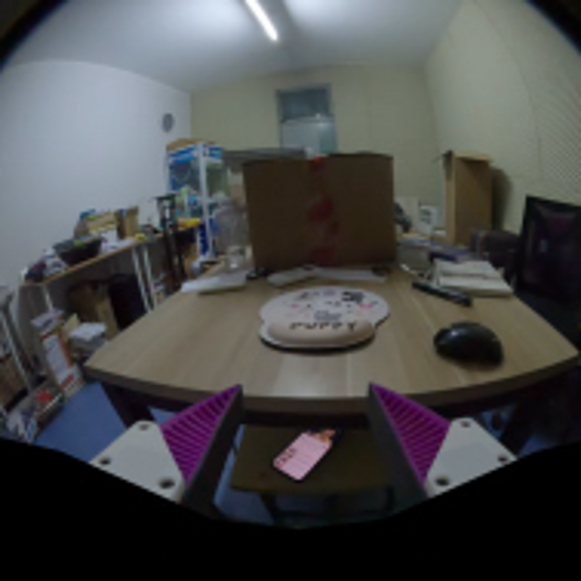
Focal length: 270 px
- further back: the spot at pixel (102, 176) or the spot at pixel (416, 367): the spot at pixel (102, 176)
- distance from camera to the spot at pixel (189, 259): 310.7 cm
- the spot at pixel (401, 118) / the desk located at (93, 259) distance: 419.3 cm
